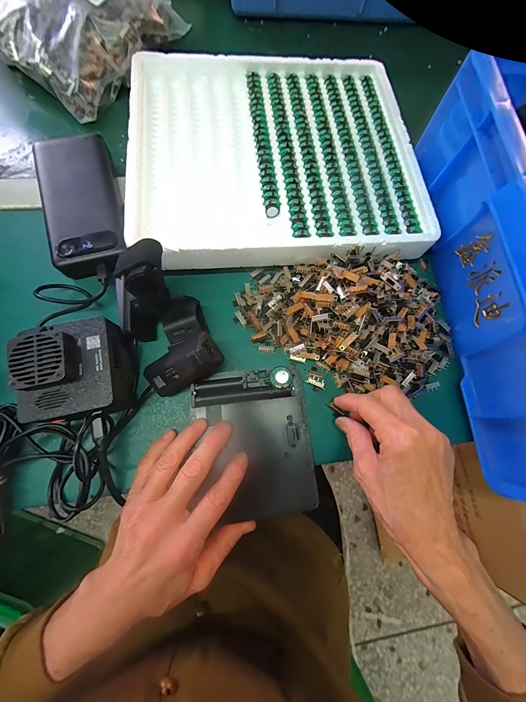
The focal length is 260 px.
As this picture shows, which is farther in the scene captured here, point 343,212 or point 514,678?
point 343,212

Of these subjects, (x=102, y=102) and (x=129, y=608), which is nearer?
(x=129, y=608)

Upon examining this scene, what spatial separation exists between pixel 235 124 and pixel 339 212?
7.16 inches

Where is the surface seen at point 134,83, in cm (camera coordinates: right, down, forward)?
(-15.1, -31.5, 31.0)

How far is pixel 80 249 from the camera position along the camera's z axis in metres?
0.255

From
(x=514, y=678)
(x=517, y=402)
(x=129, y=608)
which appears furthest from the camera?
(x=517, y=402)

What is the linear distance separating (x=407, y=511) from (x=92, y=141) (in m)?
0.451

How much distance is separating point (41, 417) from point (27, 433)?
29 millimetres

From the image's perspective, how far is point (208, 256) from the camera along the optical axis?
25.6cm

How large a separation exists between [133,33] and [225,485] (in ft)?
1.695

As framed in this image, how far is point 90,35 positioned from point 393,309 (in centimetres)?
45.4

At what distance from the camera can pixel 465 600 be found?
6.48 inches

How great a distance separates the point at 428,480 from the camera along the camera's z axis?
0.583ft

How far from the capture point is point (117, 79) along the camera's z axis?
32.9cm

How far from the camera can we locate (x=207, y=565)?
21.1 cm

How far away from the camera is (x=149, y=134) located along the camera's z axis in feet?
1.018

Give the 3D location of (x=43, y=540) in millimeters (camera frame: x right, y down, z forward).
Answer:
(-658, 569, 790)

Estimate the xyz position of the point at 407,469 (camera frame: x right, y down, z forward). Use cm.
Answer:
(9.8, 8.0, 17.9)

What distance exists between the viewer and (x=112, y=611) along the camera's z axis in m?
0.195

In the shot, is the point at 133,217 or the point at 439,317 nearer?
the point at 133,217

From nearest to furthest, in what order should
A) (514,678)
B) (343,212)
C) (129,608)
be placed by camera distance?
(514,678) → (129,608) → (343,212)

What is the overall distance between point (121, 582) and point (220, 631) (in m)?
0.124

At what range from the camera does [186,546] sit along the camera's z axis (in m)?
0.188
